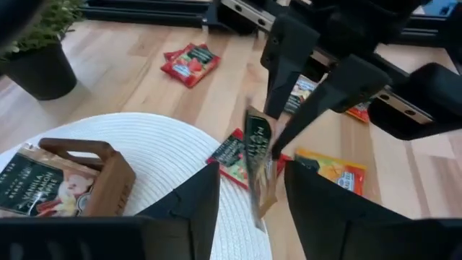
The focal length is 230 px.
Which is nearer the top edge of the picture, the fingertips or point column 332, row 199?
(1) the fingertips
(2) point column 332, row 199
(1)
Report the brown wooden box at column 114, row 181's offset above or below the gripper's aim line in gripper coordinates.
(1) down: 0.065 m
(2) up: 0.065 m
(1)
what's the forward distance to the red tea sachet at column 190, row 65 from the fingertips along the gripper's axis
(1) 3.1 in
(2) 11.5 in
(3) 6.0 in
(2)
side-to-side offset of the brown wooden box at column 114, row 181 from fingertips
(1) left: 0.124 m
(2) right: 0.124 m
(1)
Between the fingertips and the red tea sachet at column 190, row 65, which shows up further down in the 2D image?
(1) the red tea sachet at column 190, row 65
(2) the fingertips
(2)
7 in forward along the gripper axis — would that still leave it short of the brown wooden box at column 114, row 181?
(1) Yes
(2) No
(2)
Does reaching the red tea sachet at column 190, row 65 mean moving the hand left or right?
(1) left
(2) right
(1)
